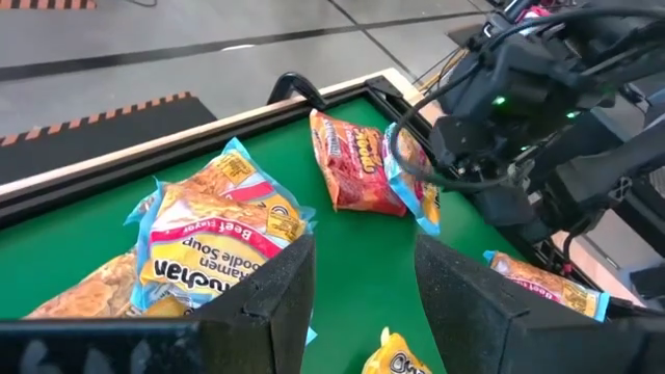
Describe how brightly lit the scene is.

Well lit

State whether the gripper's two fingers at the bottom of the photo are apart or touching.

Apart, with a gap between

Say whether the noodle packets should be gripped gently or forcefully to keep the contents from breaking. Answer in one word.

Gently

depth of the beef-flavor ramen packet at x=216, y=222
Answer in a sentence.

Relative to the camera, the beef-flavor ramen packet at x=216, y=222 sits at a depth of 265 mm.

